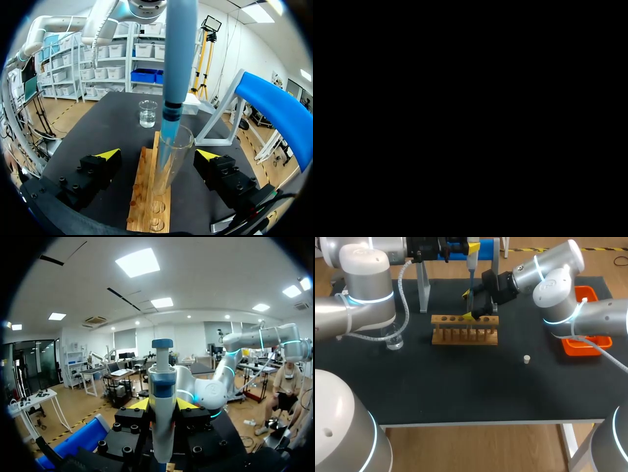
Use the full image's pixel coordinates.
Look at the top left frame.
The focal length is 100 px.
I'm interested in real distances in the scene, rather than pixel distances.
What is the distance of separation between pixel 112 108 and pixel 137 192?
39.8 cm

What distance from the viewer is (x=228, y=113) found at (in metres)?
2.283

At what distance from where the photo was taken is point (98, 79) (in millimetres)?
1716

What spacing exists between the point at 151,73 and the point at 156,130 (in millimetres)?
1896

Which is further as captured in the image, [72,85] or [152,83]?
[72,85]

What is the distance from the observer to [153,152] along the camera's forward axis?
19.1cm

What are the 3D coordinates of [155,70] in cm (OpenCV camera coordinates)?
(-7.3, -92.7, 206.2)

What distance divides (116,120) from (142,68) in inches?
78.75

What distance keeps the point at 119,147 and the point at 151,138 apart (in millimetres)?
108

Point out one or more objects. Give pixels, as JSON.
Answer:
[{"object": "test tube", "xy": [169, 162]}]

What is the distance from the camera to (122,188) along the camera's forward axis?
18.1cm

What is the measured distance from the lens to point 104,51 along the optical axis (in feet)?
4.781

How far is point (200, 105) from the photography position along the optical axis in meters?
0.500

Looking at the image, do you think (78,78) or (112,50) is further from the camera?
(78,78)

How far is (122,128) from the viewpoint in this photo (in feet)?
1.180

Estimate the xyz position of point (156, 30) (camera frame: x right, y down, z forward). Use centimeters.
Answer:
(-3.9, -132.5, 125.2)

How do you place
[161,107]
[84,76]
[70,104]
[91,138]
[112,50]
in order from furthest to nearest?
[70,104], [84,76], [112,50], [161,107], [91,138]

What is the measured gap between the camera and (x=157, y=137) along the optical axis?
0.732 ft
